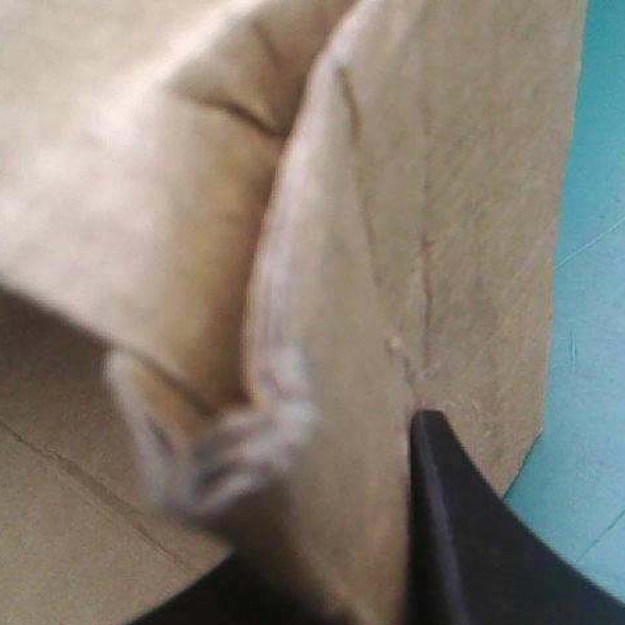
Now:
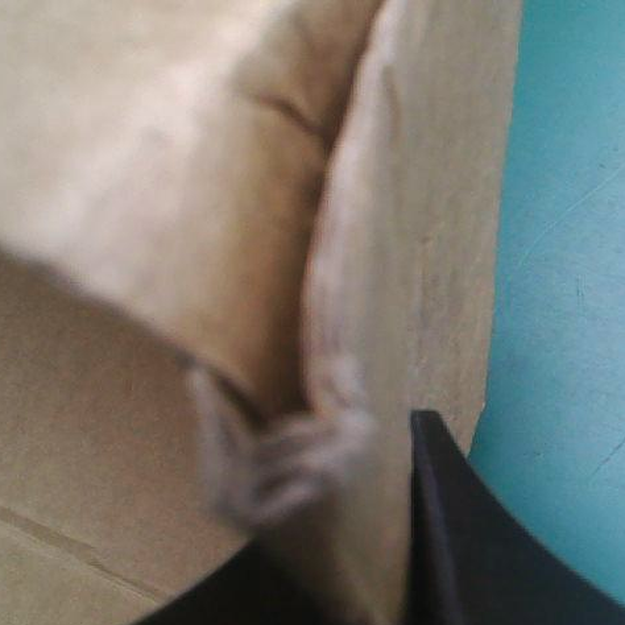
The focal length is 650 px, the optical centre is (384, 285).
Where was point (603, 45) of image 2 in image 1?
[606, 101]
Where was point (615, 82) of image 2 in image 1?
[618, 136]
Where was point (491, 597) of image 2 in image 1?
on the gripper
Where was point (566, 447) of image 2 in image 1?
[550, 522]
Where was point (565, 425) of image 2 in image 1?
[549, 495]
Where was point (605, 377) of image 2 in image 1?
[598, 443]
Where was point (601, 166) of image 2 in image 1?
[601, 218]
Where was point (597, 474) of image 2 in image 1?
[585, 556]
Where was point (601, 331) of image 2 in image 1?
[596, 391]
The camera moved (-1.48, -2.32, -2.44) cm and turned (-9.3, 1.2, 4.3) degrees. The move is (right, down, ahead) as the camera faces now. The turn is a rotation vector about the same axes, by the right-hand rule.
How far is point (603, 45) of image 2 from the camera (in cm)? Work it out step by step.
In image 1: (606, 101)
Lens distortion: small
With the camera's turn undone = (606, 101) rotated by (9.3, -1.2, -4.3) degrees = (585, -35)
Shift in y = -35 - 45 = -80 px
Pixels from centre = -35 - 285 = -320 px
Depth = (focal length * move down - pixels from centre * move ahead) / shift = (650 * (-2.32) - (-320) * (-2.44)) / (-80) = (-1508 - 780.8) / (-80) = -2288.8 / (-80) = 28.6 cm
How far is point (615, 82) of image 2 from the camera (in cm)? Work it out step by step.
In image 1: (618, 136)
Lens distortion: small
With the camera's turn undone = (618, 136) rotated by (9.3, -1.2, -4.3) degrees = (599, 3)
Shift in y = 3 - 82 = -79 px
Pixels from centre = 3 - 285 = -282 px
Depth = (focal length * move down - pixels from centre * move ahead) / shift = (650 * (-2.32) - (-282) * (-2.44)) / (-79) = (-1508 - 688.08) / (-79) = -2196.08 / (-79) = 27.8 cm
